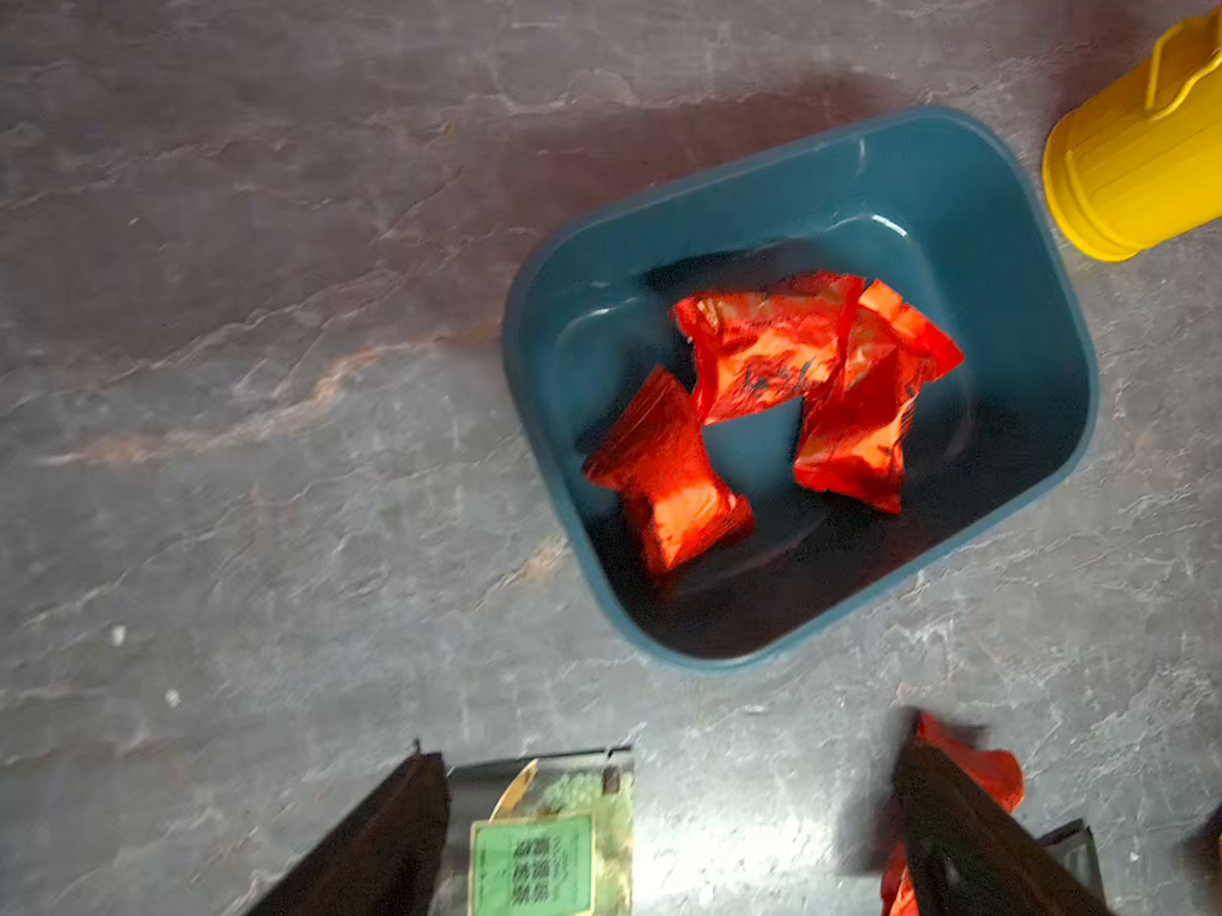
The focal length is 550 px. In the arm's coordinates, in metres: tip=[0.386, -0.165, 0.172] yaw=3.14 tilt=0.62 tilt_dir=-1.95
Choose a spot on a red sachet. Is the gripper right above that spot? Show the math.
Red sachet: at (649, 462)
Where the gripper would land: (584, 623)
Offset right in the picture ≈ 0.020 m
Offset up in the picture ≈ 0.064 m
Picture right, in the arm's axes = (cos(yaw), sin(yaw)) = (cos(3.14), sin(3.14)) = (-1.000, 0.002)
Picture up, in the arm's axes = (-sin(yaw), cos(yaw)) = (-0.002, -1.000)
Move = offset right × picture right + offset up × picture up = 0.020 × (-1.000, 0.002) + 0.064 × (-0.002, -1.000) = (-0.020, -0.064) m
Goal = tip + move = (0.386, -0.165) + (-0.020, -0.064) = (0.366, -0.229) m
Length of the move = √((-0.020)² + (-0.064)²) = 0.067 m
Lined up (within 0.02 m)? 0.067 ≥ 0.02, so no
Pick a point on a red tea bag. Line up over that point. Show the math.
Red tea bag: at (764, 339)
Where the gripper would land: (584, 623)
Offset right in the picture ≈ 0.070 m
Offset up in the picture ≈ 0.114 m
Picture right, in the arm's axes = (cos(yaw), sin(yaw)) = (cos(3.14), sin(3.14)) = (-1.000, 0.002)
Picture up, in the arm's axes = (-sin(yaw), cos(yaw)) = (-0.002, -1.000)
Move = offset right × picture right + offset up × picture up = 0.070 × (-1.000, 0.002) + 0.114 × (-0.002, -1.000) = (-0.070, -0.114) m
Goal = tip + move = (0.386, -0.165) + (-0.070, -0.114) = (0.316, -0.279) m
Length of the move = √((-0.070)² + (-0.114)²) = 0.134 m
Lined up before moving (within 0.02 m)? 0.134 ≥ 0.02, so no
